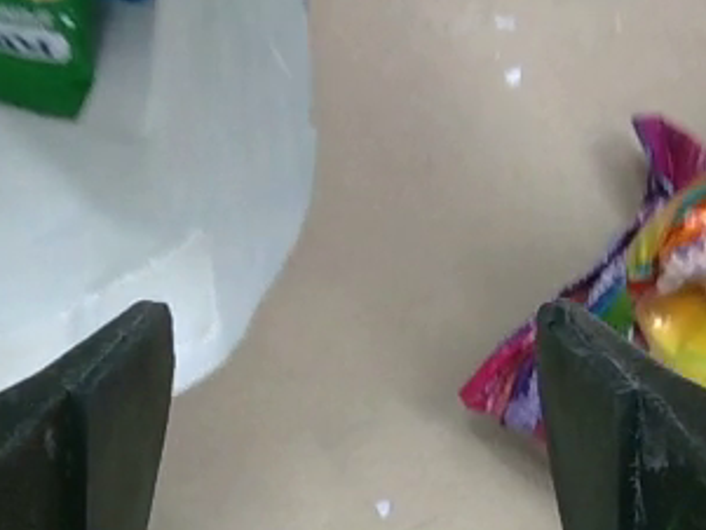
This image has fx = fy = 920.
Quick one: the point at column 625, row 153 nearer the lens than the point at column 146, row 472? No.
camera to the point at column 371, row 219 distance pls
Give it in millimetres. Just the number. 339
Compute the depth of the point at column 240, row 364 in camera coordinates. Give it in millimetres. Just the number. 333
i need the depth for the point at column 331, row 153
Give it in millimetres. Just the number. 344
